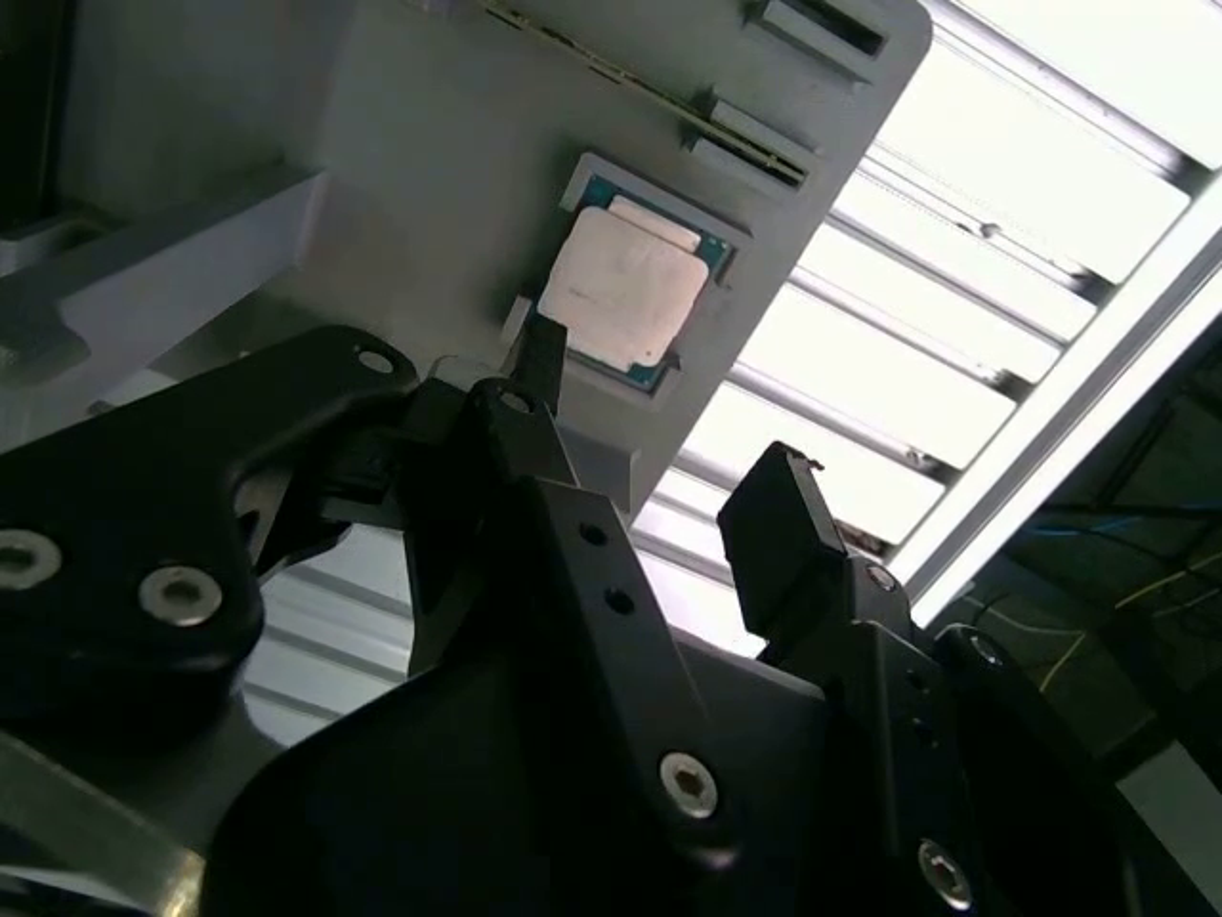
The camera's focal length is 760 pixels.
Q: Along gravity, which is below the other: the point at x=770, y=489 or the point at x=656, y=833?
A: the point at x=770, y=489
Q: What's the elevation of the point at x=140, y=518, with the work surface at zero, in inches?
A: 7.3 inches
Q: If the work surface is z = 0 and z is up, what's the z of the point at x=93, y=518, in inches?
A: 7.4 inches
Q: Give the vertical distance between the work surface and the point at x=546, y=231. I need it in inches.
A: 0.0 inches
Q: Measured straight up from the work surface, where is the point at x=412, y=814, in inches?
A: 8.1 inches
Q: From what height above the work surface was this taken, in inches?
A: 9.5 inches
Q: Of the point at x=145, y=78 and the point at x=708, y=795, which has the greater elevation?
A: the point at x=708, y=795
